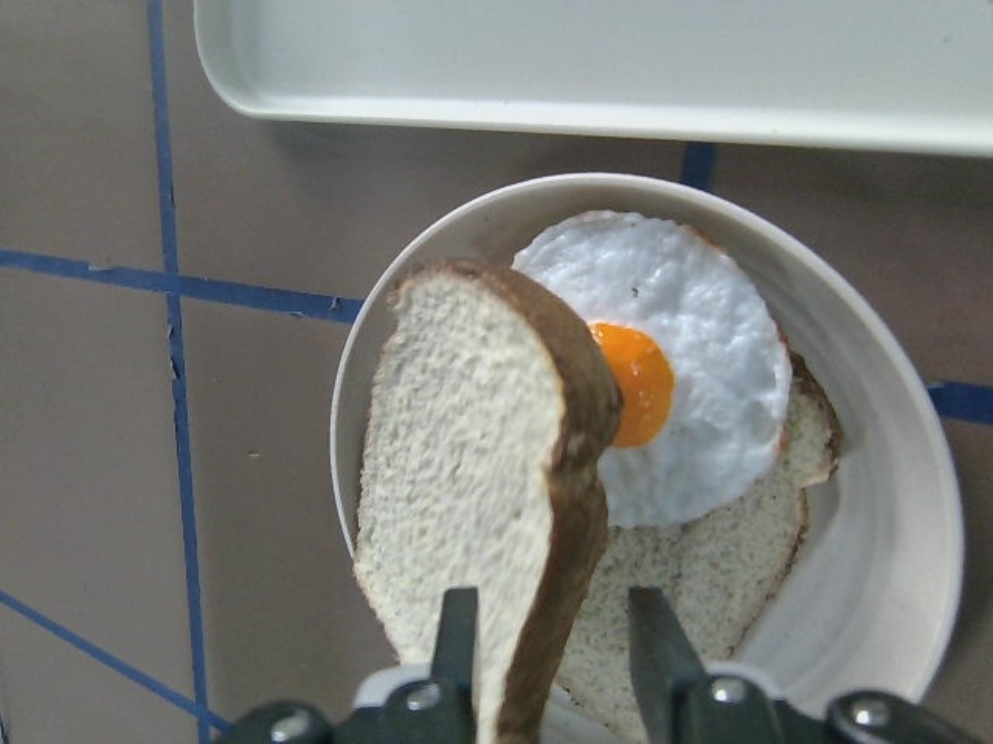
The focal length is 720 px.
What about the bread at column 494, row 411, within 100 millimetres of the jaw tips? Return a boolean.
True
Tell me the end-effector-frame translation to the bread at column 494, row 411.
Left 13 millimetres, up 47 millimetres, forward 20 millimetres
